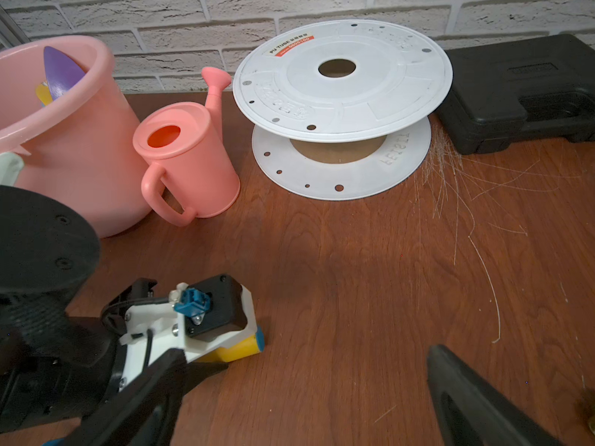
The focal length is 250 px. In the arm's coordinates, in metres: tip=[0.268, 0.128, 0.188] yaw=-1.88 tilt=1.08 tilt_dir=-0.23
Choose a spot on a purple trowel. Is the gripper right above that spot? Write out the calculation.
Purple trowel: at (63, 71)
Where the gripper would land: (333, 390)
Gap right in the image ≈ -0.312 m
Gap up in the image ≈ 0.298 m
Image right, in the arm's axes = (cos(yaw), sin(yaw)) = (cos(-1.88), sin(-1.88)) = (-0.304, -0.953)
Image up, in the arm's axes = (-sin(yaw), cos(yaw)) = (0.953, -0.304)
Move = gap right × image right + gap up × image up = -0.312 × (-0.304, -0.953) + 0.298 × (0.953, -0.304) = (0.379, 0.207) m
Goal = tip + move = (0.268, 0.128) + (0.379, 0.207) = (0.647, 0.335) m
Length of the move = √(0.379² + 0.207²) = 0.432 m
Lined up (within 0.02 m)? 0.432 ≥ 0.02, so no
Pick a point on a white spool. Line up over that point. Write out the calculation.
White spool: at (343, 81)
Where the gripper would land: (333, 390)
Gap right in the image ≈ 0.033 m
Gap up in the image ≈ 0.333 m
Image right, in the arm's axes = (cos(yaw), sin(yaw)) = (cos(-1.88), sin(-1.88)) = (-0.304, -0.953)
Image up, in the arm's axes = (-sin(yaw), cos(yaw)) = (0.953, -0.304)
Move = gap right × image right + gap up × image up = 0.033 × (-0.304, -0.953) + 0.333 × (0.953, -0.304) = (0.307, -0.133) m
Goal = tip + move = (0.268, 0.128) + (0.307, -0.133) = (0.575, -0.005) m
Length of the move = √(0.307² + (-0.133)²) = 0.335 m
Lined up to begin with (within 0.02 m)? 0.335 ≥ 0.02, so no
